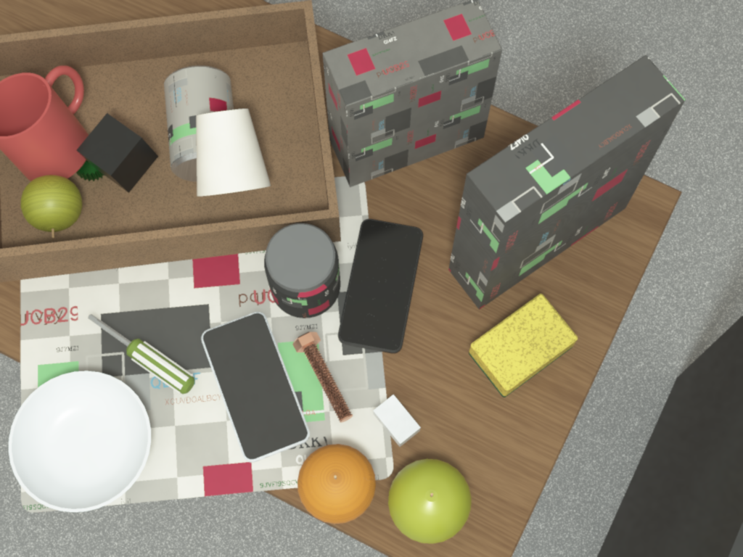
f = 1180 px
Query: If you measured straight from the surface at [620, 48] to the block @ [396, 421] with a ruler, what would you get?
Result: 1.11 m.
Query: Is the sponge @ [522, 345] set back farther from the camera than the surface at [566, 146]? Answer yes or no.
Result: Yes.
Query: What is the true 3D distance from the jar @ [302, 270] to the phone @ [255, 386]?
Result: 0.15 m.
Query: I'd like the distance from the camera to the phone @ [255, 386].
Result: 1.25 m.
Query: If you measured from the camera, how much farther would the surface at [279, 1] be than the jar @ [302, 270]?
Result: 0.94 m.
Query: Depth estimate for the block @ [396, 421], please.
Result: 1.23 m.
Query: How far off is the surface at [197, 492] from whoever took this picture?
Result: 1.22 m.
